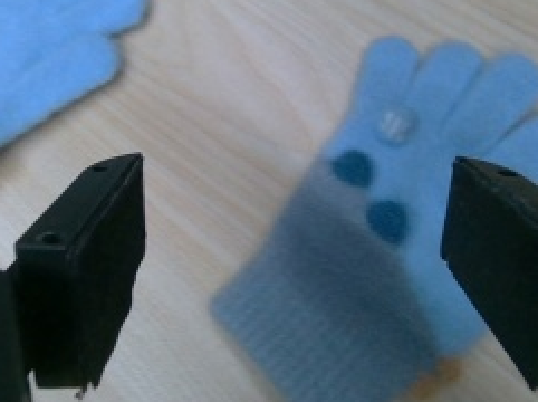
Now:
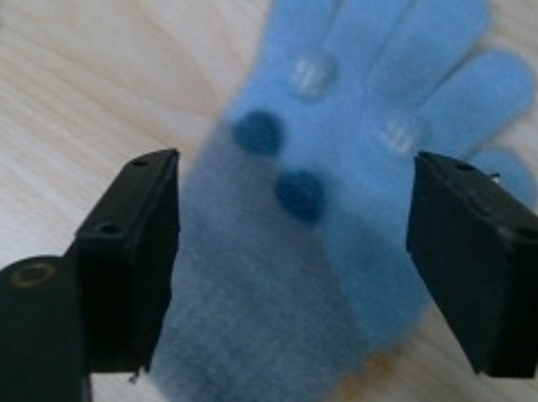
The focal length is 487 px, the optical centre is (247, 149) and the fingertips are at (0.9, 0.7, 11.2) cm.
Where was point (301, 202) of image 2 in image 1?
[388, 226]
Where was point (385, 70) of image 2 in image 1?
[457, 124]
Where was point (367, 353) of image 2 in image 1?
[440, 358]
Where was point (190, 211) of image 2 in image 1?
[292, 228]
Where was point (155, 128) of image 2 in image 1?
[258, 160]
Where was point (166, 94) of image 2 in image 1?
[269, 133]
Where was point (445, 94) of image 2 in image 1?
[507, 147]
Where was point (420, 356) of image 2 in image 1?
[482, 366]
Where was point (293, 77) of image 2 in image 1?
[382, 125]
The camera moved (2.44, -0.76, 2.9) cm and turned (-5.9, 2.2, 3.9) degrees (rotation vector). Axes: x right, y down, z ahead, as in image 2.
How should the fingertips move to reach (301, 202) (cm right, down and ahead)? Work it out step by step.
Match in image 1: (388, 226)
Lens distortion: small
With the camera's turn undone = (388, 226) rotated by (5.9, -2.2, -3.9) degrees = (370, 166)
Disparity in x = 370 - 301 = 69 px
Pixels from centre = 370 - 247 = 123 px
Depth = (focal length × move right - pixels from centre × move ahead) / disparity = (487 × 2.44 - 123 × 2.9) / 69 = (1188.28 - 356.7) / 69 = 831.58 / 69 = 12.1 cm
Right of the camera = (x - centre x) × depth / focal length = (301 - 247) × 12.1 / 487 = 1.3 cm
Down from the camera = (y - centre y) × depth / focal length = (202 - 149) × 12.1 / 487 = 1.3 cm
From the fingertips = (right, down, depth) - fingertips = (1.3, 1.3, 12.1) - (0.9, 0.7, 11.2) = (0.4, 0.6, 0.9) cm
If I closed now, would that point be between the fingertips? maybe
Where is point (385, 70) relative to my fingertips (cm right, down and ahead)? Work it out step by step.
Match in image 1: (457, 124)
Lens distortion: small
With the camera's turn undone = (457, 124) rotated by (5.9, -2.2, -3.9) degrees = (434, 60)
Disparity in x = 434 - 385 = 49 px
Pixels from centre = 434 - 247 = 187 px
Depth = (focal length × move right - pixels from centre × move ahead) / disparity = (487 × 2.44 - 187 × 2.9) / 49 = (1188.28 - 542.3) / 49 = 645.98 / 49 = 13.2 cm
Right of the camera = (x - centre x) × depth / focal length = (385 - 247) × 13.2 / 487 = 3.7 cm
Down from the camera = (y - centre y) × depth / focal length = (70 - 149) × 13.2 / 487 = -2.1 cm
From the fingertips = (right, down, depth) - fingertips = (3.7, -2.1, 13.2) - (0.9, 0.7, 11.2) = (2.8, -2.8, 2.0) cm
If I closed now, would that point be between the fingertips? no
